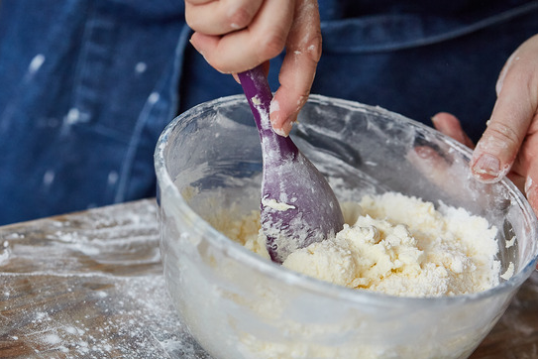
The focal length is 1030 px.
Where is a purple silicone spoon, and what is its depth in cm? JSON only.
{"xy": [287, 182], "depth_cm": 67.1}
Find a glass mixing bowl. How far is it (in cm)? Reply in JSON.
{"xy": [306, 307], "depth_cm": 57.2}
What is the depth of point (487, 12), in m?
0.81
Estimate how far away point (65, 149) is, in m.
0.91
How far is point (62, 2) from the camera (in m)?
0.87
